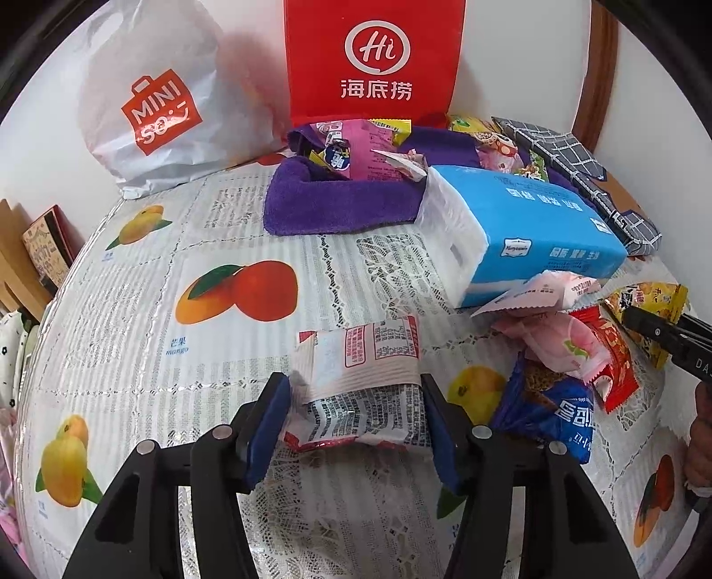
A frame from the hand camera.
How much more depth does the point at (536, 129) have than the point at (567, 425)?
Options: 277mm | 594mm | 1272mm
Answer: 277mm
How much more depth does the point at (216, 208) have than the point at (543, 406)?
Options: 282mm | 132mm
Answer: 132mm
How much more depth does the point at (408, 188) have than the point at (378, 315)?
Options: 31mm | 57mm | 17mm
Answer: 31mm
